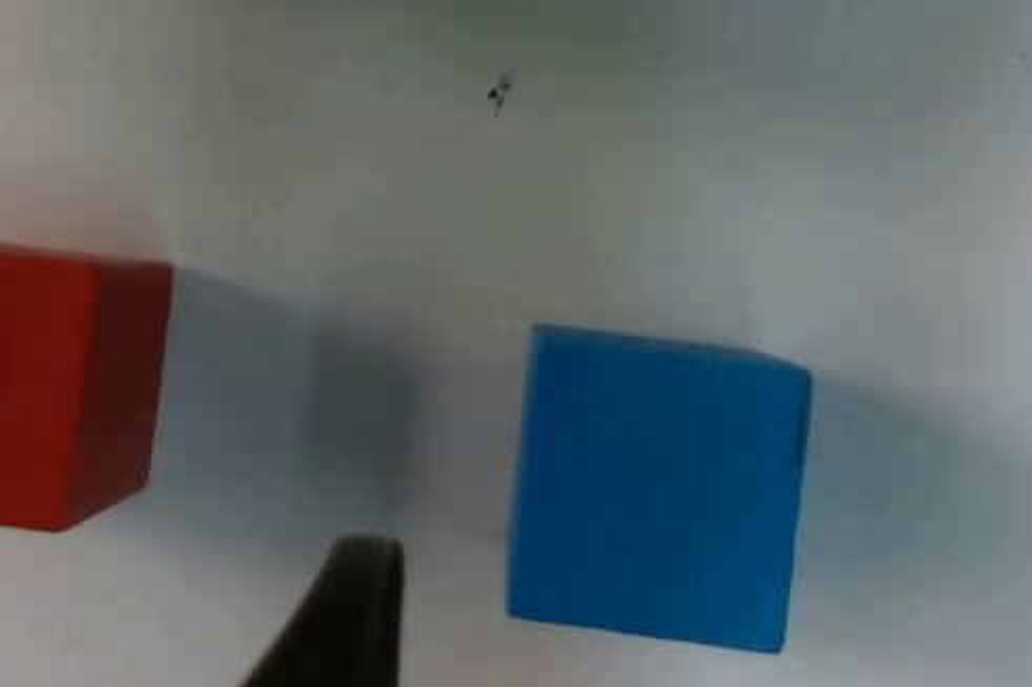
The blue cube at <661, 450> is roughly 1.9 in across.
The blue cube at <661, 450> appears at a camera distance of 8.9 in.
